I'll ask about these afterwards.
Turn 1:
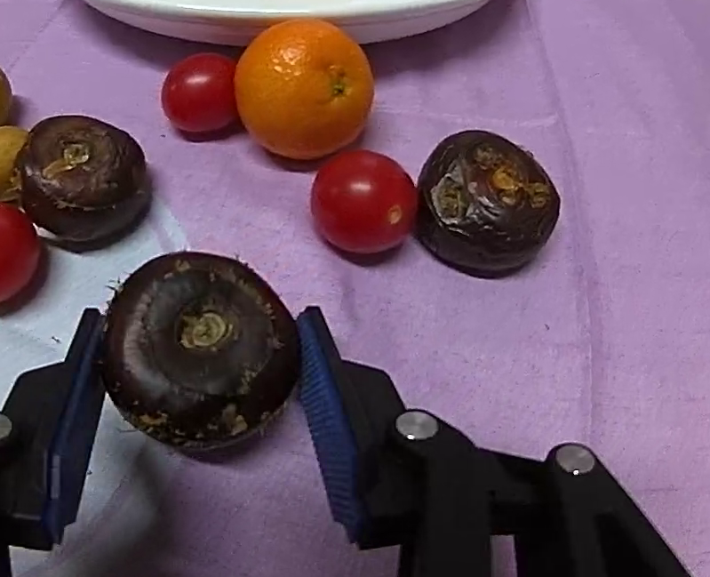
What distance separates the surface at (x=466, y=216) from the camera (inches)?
5.9 inches.
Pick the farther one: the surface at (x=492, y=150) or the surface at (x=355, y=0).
The surface at (x=355, y=0).
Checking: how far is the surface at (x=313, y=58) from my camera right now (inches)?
6.0 inches.
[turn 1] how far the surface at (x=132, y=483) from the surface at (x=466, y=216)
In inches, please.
4.4 inches.
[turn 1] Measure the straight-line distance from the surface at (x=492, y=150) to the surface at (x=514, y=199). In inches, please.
0.7 inches.
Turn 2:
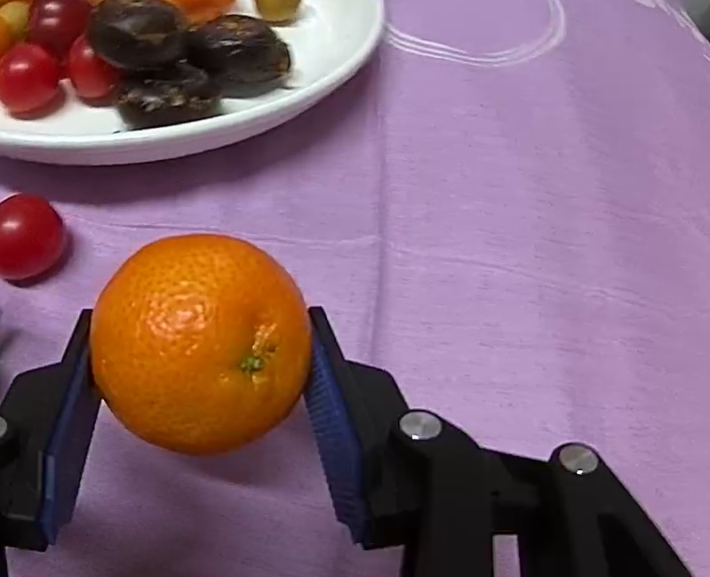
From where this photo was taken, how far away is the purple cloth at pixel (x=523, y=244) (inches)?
8.0 inches.
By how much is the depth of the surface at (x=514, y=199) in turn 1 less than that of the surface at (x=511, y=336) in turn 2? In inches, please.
1.2 inches.
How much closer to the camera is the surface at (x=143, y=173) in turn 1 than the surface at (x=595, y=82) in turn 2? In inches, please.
4.7 inches.
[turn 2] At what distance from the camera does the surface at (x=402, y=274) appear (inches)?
7.5 inches.
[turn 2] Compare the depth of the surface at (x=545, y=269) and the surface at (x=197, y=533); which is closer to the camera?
The surface at (x=197, y=533).
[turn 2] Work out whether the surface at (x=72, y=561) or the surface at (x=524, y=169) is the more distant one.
The surface at (x=524, y=169).
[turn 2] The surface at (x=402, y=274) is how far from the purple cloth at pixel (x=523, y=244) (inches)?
2.0 inches.
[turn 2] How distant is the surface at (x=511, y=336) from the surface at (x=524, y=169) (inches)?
3.2 inches.
